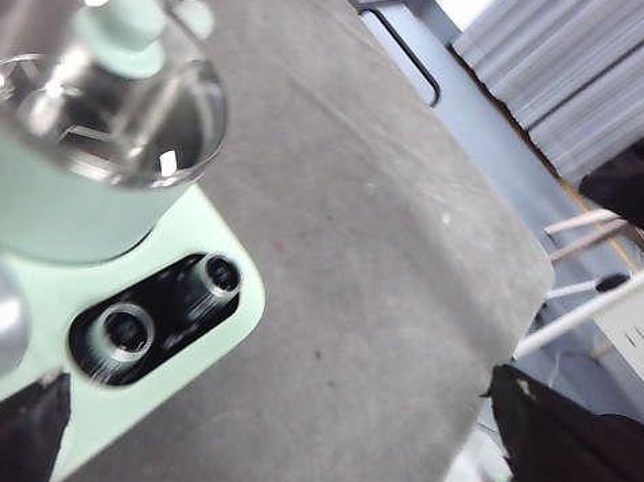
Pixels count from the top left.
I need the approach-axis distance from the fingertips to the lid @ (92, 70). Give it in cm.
22.9 cm
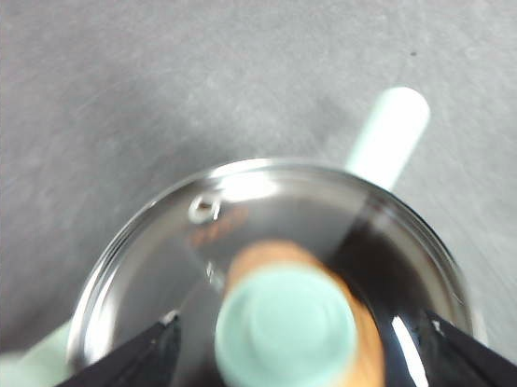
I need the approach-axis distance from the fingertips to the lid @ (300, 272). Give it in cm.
2.0 cm
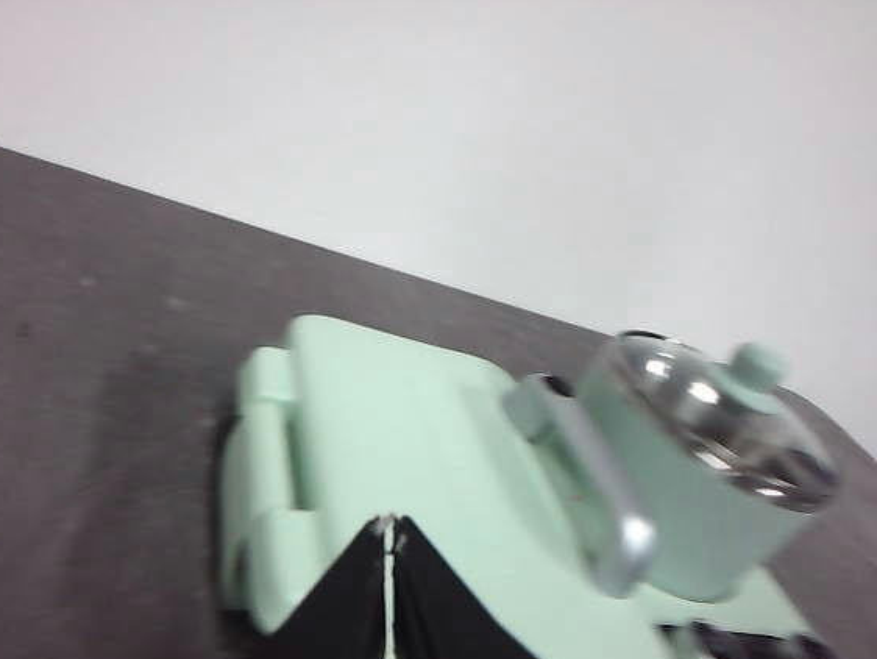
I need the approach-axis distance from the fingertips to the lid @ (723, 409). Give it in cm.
28.8 cm
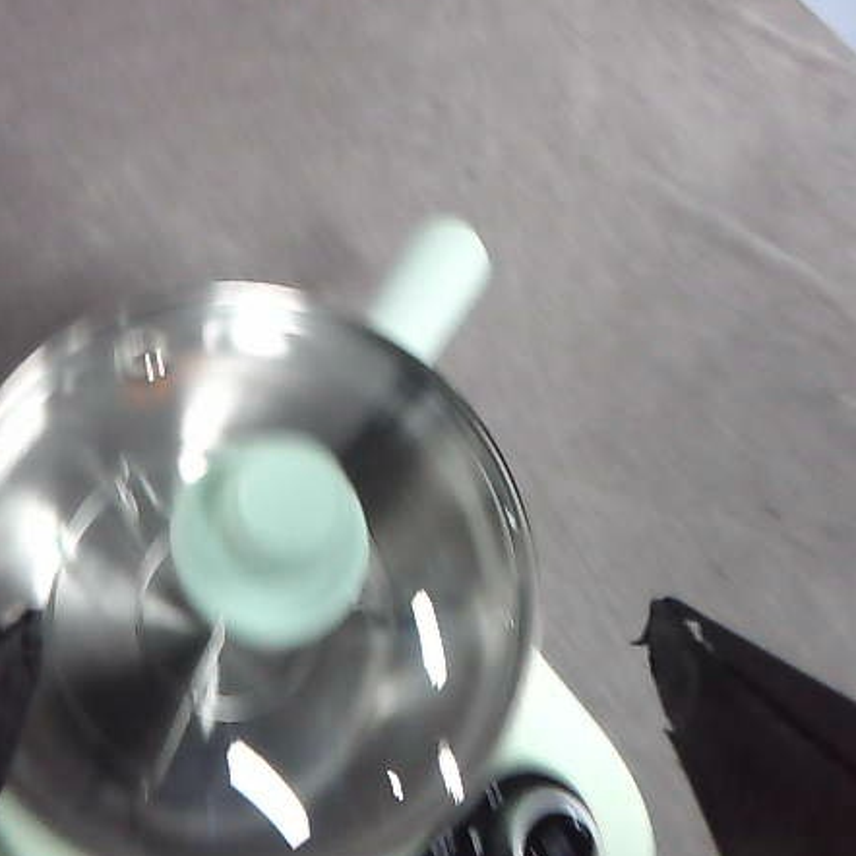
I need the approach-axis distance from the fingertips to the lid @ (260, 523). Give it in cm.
7.1 cm
